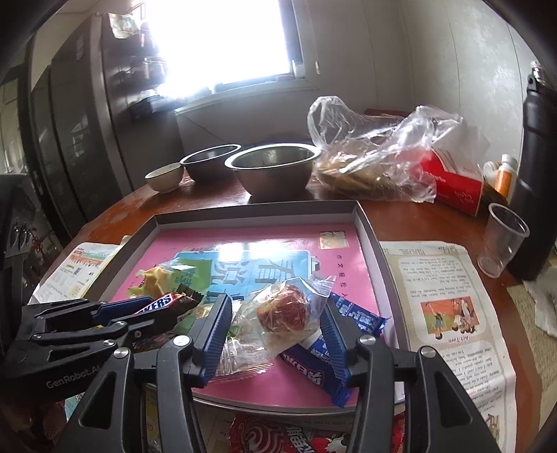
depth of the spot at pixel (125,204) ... 50.8 cm.
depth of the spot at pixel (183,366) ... 6.4 cm.
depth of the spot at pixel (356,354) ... 7.0 cm.
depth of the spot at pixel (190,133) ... 119.7 cm.
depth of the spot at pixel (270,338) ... 10.1 cm.
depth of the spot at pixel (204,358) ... 6.9 cm.
